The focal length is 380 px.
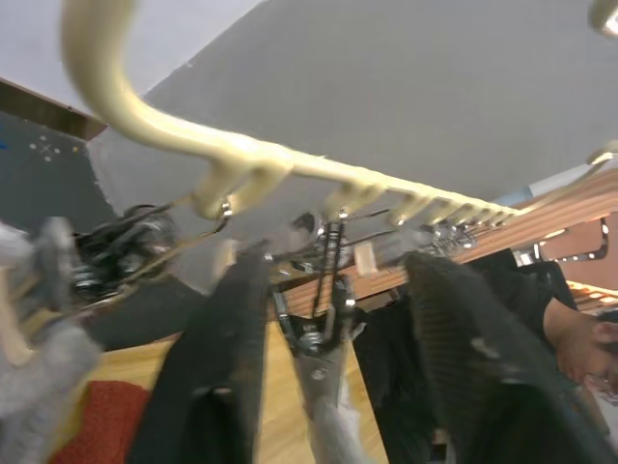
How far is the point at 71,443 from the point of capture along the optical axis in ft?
0.739

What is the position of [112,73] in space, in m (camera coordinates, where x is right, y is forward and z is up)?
(-0.039, 0.076, 0.031)

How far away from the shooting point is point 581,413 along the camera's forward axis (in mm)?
61

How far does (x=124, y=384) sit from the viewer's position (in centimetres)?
26.3

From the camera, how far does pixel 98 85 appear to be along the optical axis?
76 millimetres

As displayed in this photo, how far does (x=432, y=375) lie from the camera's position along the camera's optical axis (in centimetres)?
7.8

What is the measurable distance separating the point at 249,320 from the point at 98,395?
0.234 m

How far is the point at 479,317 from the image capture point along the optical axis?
70mm

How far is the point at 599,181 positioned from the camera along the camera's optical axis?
0.402 meters

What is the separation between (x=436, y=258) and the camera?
0.091m

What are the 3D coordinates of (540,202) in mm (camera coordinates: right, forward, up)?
(269, 428, 31)

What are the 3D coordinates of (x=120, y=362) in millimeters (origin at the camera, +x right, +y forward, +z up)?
(-134, 271, -96)

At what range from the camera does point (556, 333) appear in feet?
2.908

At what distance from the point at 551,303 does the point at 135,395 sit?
97.7cm
